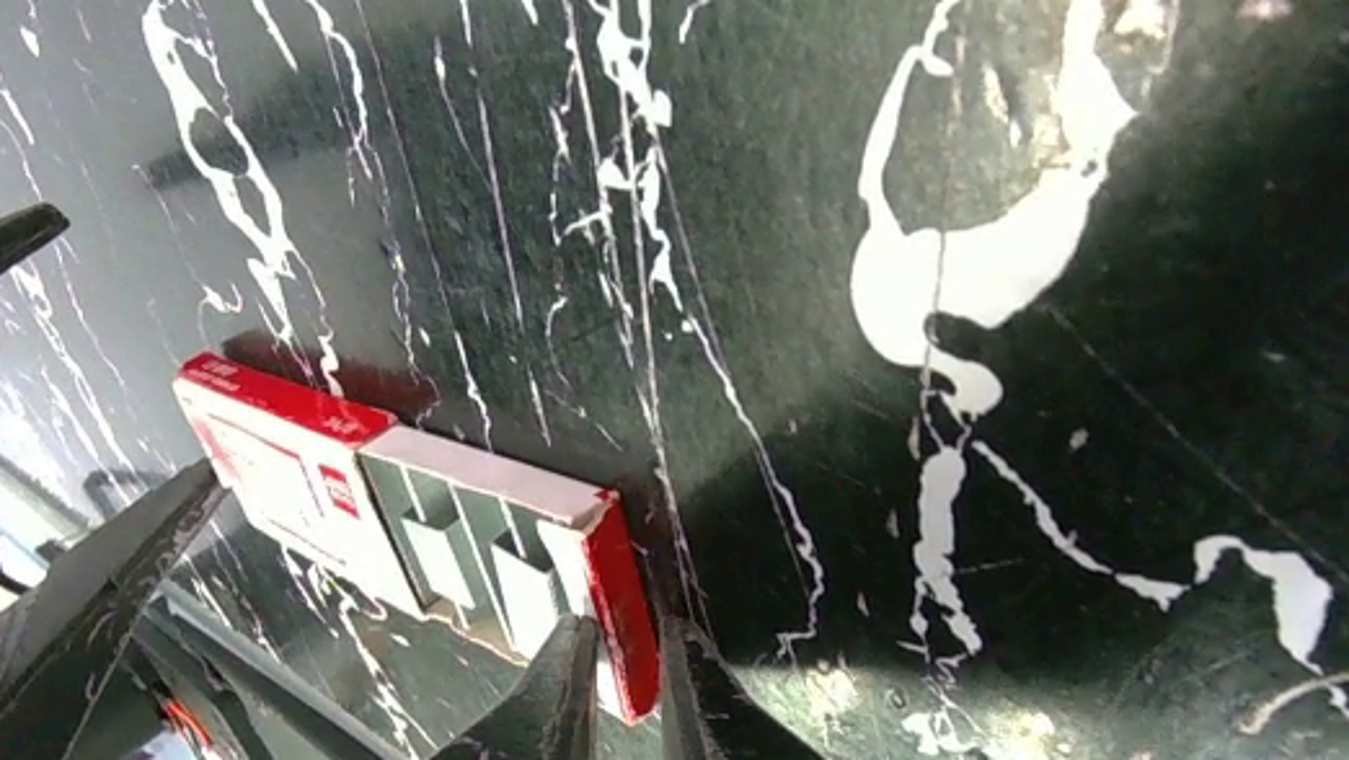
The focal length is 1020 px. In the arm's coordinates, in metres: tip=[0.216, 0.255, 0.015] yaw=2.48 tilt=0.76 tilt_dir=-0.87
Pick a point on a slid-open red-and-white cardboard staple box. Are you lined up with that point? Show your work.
Slid-open red-and-white cardboard staple box: pixel (461, 536)
Going straight down, the gripper lands at: (633, 641)
Offset right in the image ≈ -0.032 m
Offset up in the image ≈ 0.005 m
Image right, in the arm's axes = (cos(yaw), sin(yaw)) = (cos(2.48), sin(2.48)) = (-0.789, 0.614)
Image up, in the arm's axes = (-sin(yaw), cos(yaw)) = (-0.614, -0.789)
Move = offset right × image right + offset up × image up = -0.032 × (-0.789, 0.614) + 0.005 × (-0.614, -0.789) = (0.022, -0.024) m
New position = tip + move = (0.216, 0.255) + (0.022, -0.024) = (0.238, 0.231) m
Length of the move = √(0.022² + (-0.024)²) = 0.033 m
Lined up (within 0.02 m)? 0.033 ≥ 0.02, so no
